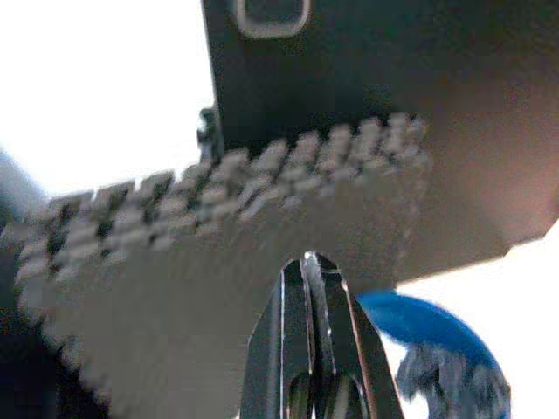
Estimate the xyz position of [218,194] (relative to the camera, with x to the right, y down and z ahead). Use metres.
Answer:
(-0.079, -0.018, 0.447)

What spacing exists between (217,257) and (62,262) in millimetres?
180

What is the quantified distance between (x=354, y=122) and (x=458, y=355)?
0.461 meters

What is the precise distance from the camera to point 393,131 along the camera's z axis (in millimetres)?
567

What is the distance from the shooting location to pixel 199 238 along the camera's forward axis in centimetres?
44.3

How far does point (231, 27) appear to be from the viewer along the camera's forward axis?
0.430m

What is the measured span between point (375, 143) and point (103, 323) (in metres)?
0.457

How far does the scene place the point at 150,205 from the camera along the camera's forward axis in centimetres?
43.9

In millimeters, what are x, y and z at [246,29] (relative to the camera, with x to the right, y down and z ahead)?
(-40, -205, 402)

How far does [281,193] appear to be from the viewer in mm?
467

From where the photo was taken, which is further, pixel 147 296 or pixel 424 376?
pixel 424 376

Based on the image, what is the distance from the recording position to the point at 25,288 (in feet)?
1.279

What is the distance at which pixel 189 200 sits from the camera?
448 millimetres

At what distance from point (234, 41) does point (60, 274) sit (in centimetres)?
34.6

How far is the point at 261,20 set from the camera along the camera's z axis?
1.290 feet

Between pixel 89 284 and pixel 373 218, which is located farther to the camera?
pixel 373 218

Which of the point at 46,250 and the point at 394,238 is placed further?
the point at 394,238

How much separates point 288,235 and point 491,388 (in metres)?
0.414

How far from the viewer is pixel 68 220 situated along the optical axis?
1.386ft

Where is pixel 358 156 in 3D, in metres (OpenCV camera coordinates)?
(0.112, -0.075, 0.516)
